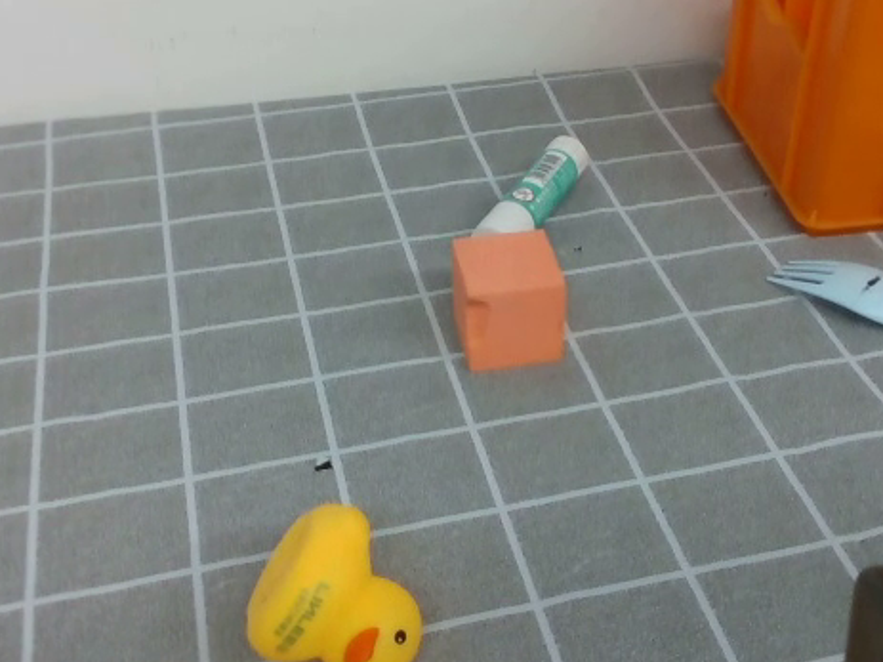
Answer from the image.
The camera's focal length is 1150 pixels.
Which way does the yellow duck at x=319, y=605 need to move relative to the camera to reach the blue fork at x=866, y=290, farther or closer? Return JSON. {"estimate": "farther"}
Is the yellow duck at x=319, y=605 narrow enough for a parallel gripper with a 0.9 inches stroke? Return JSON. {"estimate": false}
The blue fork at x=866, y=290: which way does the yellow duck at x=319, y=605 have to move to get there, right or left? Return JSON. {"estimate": "right"}
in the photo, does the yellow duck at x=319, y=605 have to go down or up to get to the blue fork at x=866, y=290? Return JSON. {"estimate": "up"}
